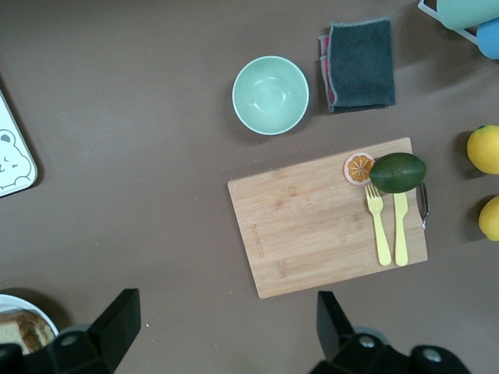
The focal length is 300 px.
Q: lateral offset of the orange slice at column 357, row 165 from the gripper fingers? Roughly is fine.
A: Right: 200 mm.
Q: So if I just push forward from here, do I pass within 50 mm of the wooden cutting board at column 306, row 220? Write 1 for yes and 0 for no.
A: 0
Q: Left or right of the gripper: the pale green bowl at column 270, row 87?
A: Right.
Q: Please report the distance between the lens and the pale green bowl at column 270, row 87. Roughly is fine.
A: About 508 mm.
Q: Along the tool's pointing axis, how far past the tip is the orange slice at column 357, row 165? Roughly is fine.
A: About 370 mm.
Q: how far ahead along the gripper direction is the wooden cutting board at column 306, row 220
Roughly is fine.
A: About 384 mm.
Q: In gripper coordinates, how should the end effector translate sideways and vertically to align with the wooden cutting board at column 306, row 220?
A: Right: 114 mm, down: 43 mm.
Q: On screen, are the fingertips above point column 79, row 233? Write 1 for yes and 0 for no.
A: 0.
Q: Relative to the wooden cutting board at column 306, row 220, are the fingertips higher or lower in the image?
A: Lower.
